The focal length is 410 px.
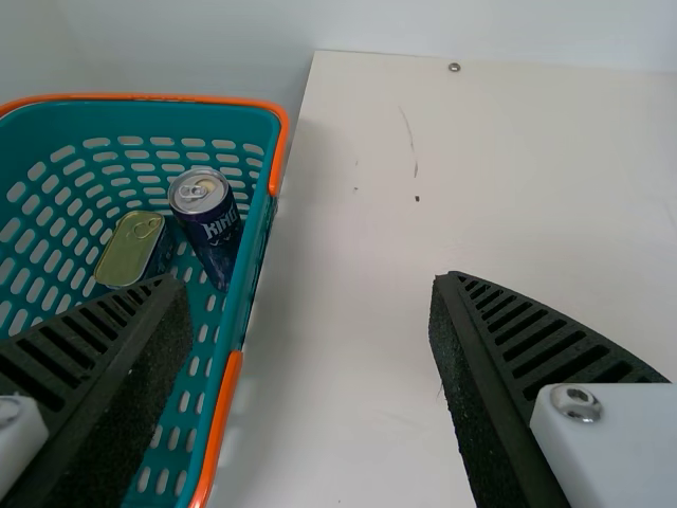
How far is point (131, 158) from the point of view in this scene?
457 millimetres

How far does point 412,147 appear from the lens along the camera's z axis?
42.1cm

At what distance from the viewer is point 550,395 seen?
6.7 cm

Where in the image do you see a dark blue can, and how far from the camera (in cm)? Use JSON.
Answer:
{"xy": [207, 227], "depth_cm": 37.4}

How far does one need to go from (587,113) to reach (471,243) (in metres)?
0.230

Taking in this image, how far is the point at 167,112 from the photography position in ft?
1.347

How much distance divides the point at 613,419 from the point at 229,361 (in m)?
0.209

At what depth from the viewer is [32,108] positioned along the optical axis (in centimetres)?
38.4

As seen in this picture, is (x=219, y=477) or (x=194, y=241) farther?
(x=194, y=241)

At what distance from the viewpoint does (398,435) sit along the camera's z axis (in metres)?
0.277

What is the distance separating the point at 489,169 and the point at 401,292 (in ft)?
0.540

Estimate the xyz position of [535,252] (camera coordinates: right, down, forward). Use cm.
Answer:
(17.0, 0.4, 35.3)

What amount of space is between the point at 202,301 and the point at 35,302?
0.162m

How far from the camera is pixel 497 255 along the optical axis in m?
0.352

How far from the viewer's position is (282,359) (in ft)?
1.001

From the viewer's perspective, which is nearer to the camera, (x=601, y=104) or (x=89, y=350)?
(x=89, y=350)

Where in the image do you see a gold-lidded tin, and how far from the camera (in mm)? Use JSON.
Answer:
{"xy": [133, 248], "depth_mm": 470}

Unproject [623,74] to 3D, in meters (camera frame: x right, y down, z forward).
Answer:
(0.336, -0.204, 0.481)

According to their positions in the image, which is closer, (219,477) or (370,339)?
(219,477)
